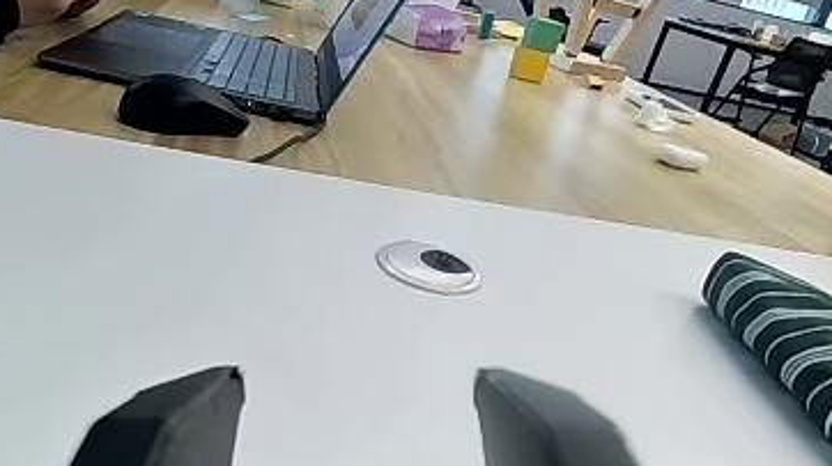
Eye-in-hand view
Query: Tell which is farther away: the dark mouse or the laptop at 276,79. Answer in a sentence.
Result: In terms of distance to the camera, between the dark mouse and the laptop at 276,79 the larger belongs to the laptop.
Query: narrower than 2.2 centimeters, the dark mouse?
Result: No
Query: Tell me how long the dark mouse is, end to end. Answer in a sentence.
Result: In real life, the dark mouse is about 8.0 centimeters long.
